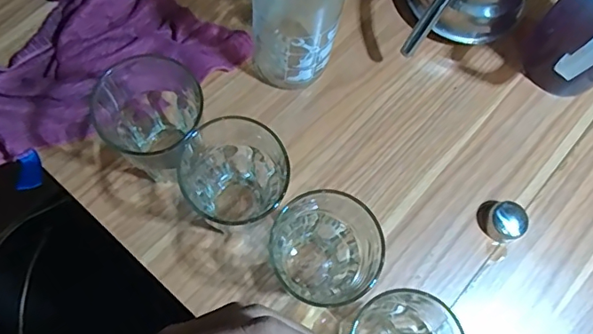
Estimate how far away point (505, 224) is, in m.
0.51
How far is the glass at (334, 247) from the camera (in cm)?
46.1
